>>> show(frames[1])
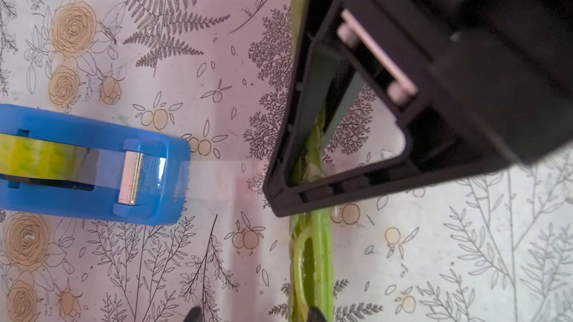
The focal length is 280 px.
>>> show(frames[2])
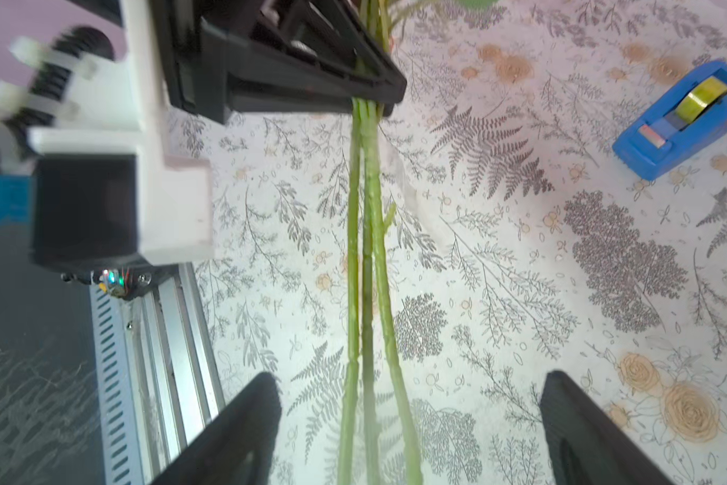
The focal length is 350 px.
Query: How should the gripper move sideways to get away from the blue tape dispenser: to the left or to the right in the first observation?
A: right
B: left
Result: A: right
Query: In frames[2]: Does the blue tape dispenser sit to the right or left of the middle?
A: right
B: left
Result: A: right
